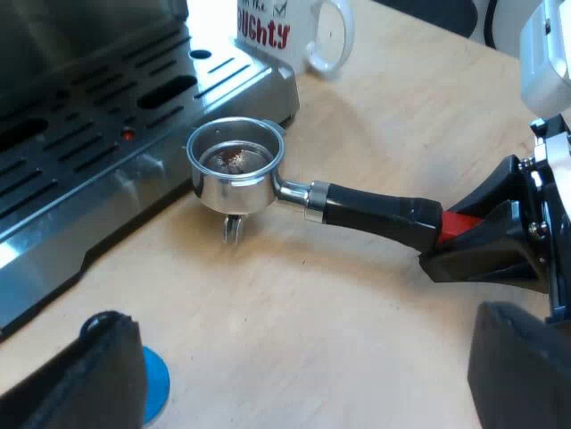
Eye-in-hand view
what's the real distance the spot at (463,406) to the mug at pixel (294,31)
In cm, please. A rough figure will do. Don't use digits.
Thirty-six centimetres.
How much distance separates the camera from the metal holder at pixel (234,165) in cm? A rough figure will do. Don't use digits.
Thirty-five centimetres.
i need the depth for the mug at pixel (294,31)
In cm, please. A rough figure will do. Don't use digits.
Fifty-one centimetres.
Not the pixel distance, the real one: how far is the metal holder at pixel (234,165) from the tamper at pixel (156,384) in cm? A rough figure will do. Don't use digits.
Fourteen centimetres.
Find the distance between the espresso machine at pixel (89,134) and the camera. In cm, please. A rough figure will do. Don't use digits.
Thirty-seven centimetres.
I want to know how far the tabletop at pixel (357,340) is from the camera. In cm, please. A rough figure will do. Don't use digits.
Thirty-five centimetres.
